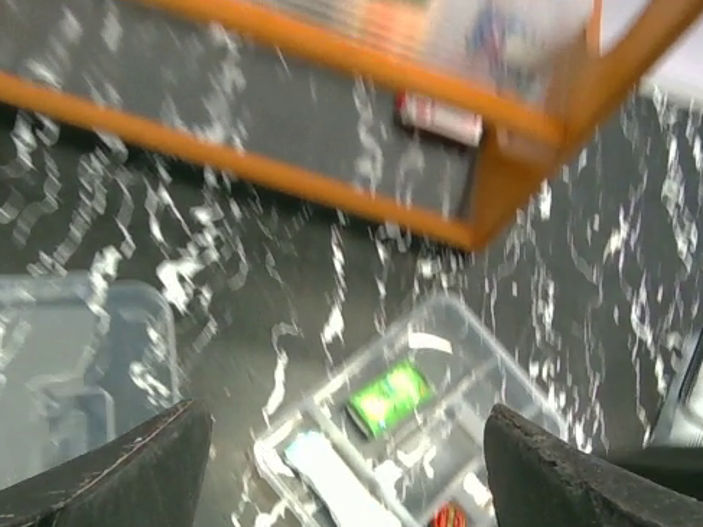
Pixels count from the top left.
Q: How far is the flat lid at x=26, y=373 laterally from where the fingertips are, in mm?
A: left by 221
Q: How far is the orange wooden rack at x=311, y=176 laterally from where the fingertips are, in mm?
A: left by 33
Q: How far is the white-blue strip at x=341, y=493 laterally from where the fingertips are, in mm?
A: left by 5
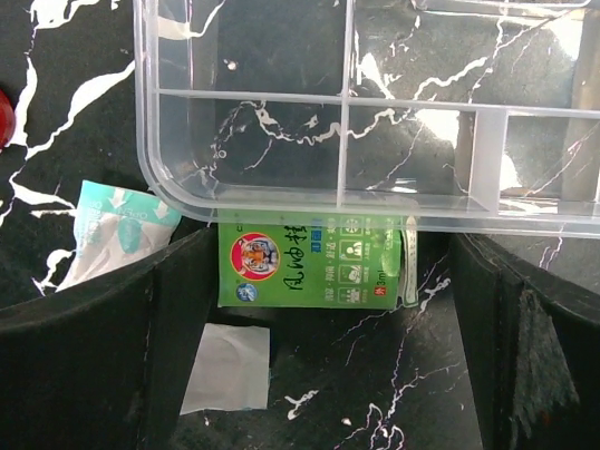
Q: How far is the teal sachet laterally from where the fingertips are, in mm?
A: left by 73
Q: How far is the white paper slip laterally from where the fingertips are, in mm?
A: left by 35
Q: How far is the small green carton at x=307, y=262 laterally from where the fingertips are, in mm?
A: left by 8
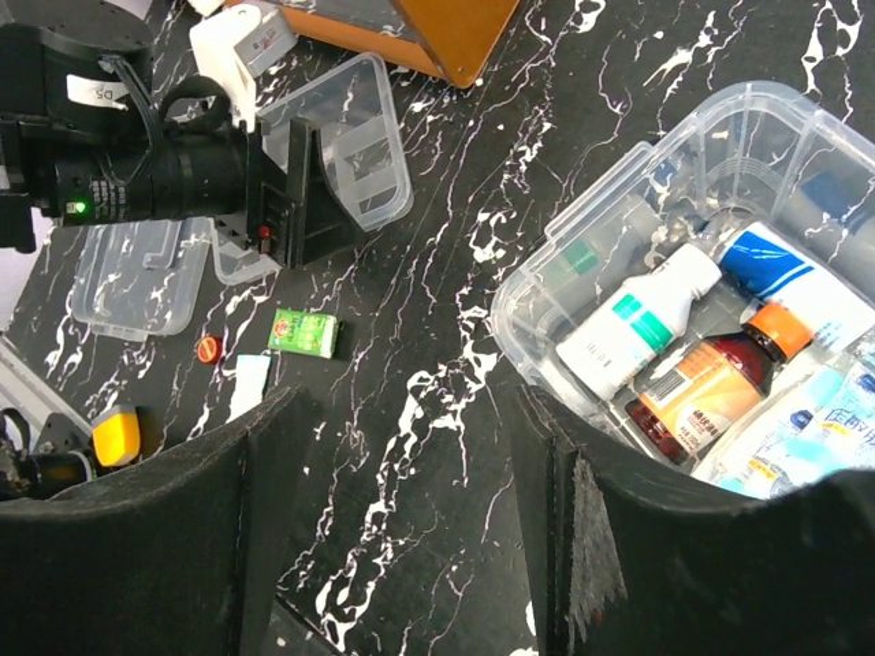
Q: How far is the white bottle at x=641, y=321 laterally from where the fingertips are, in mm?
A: right by 126
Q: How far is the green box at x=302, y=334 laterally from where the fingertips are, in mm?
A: left by 99
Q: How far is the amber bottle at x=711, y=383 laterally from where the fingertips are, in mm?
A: right by 154
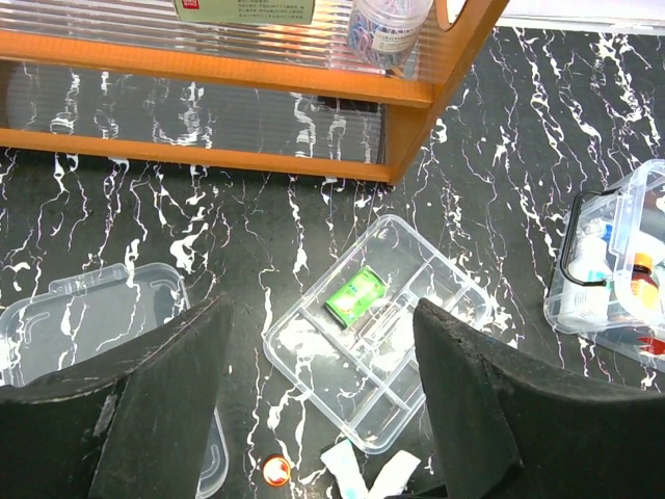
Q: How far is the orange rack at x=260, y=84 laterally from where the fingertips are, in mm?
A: left by 52
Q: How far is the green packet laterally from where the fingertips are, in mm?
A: right by 33
